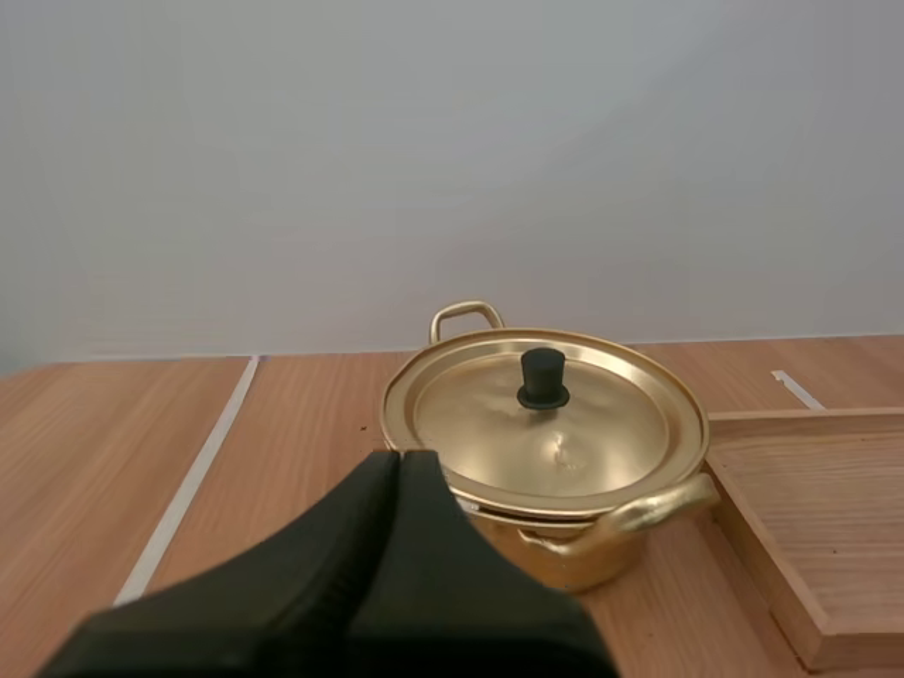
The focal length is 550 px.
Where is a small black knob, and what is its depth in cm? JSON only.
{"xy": [544, 391], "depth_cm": 27.9}
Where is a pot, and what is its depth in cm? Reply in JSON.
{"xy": [569, 441], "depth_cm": 26.2}
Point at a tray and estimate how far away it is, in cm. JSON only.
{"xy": [811, 480], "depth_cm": 32.8}
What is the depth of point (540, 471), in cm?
24.7
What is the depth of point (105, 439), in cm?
38.4
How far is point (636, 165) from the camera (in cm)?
43.6
